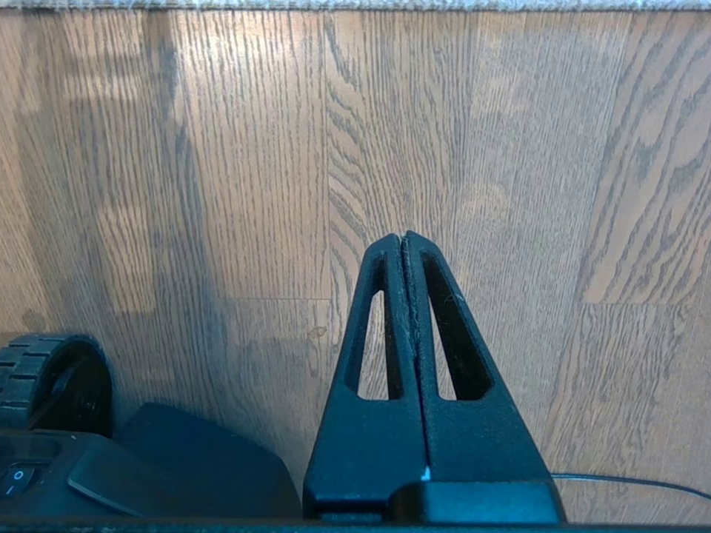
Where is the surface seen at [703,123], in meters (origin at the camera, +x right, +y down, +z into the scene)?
(0.304, -0.125, 0.410)

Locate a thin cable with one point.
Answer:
(666, 485)

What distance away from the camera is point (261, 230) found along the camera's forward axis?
47.1cm

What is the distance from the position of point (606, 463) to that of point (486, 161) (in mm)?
398

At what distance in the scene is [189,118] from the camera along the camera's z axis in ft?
1.42

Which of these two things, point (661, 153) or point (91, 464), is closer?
point (91, 464)

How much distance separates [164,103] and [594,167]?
39.0cm

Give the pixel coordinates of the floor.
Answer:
(479, 148)

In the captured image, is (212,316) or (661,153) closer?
(661,153)

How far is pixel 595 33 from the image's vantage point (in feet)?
1.27

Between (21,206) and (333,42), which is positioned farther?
(21,206)

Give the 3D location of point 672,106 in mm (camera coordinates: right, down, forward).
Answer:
(273, -138, 405)

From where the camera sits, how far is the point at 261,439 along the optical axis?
1.894 ft

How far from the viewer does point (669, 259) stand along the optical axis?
18.10 inches

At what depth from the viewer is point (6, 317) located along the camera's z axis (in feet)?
1.72

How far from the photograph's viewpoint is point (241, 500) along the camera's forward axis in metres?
0.47

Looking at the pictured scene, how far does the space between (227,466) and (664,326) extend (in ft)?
1.58

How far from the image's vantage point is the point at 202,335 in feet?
1.72

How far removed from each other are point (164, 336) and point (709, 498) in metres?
0.68
